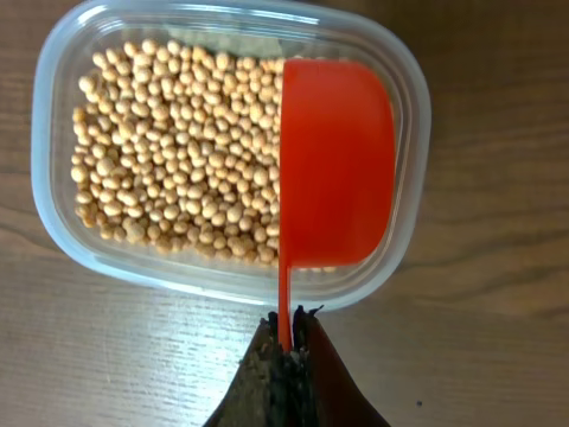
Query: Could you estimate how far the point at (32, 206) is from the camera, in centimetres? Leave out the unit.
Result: 24.3
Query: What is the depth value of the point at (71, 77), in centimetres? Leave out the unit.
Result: 16.0
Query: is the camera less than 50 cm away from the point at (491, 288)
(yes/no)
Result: Yes
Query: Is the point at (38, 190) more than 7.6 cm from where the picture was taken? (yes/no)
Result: Yes
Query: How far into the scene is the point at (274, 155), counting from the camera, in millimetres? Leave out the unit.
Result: 174
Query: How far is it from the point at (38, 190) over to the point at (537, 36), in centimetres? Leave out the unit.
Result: 25.2
